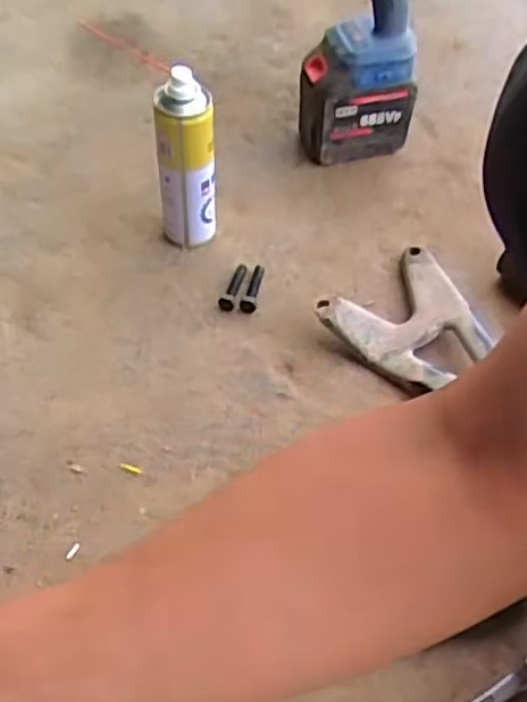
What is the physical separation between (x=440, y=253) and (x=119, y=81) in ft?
1.564

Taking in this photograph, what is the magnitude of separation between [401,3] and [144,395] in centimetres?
47.6

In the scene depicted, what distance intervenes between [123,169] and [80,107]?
0.613 feet

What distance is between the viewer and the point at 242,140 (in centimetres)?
93.1

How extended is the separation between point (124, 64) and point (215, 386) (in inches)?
19.96

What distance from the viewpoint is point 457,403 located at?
0.292m

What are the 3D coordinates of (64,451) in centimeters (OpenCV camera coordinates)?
(-16.6, 8.5, 63.1)

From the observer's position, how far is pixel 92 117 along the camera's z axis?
0.963 meters

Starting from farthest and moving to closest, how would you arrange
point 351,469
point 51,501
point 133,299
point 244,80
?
point 244,80 → point 133,299 → point 51,501 → point 351,469

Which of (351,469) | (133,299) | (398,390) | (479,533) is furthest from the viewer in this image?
(133,299)

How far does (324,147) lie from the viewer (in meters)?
0.868

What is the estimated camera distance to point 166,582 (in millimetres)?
299

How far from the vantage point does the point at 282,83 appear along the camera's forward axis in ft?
3.255

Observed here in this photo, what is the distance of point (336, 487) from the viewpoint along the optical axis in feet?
0.972

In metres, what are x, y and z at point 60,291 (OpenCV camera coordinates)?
(-0.197, -0.056, 0.754)

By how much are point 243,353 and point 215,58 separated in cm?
52.1

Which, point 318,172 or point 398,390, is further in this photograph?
point 318,172

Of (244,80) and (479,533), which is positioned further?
(244,80)

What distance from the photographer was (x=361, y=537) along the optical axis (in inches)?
11.30

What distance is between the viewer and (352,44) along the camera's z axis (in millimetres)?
806

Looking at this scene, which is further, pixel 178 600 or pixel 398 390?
pixel 398 390

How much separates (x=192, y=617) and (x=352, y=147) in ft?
2.248

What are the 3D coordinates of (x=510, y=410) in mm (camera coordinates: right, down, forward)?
(90, 22, 271)
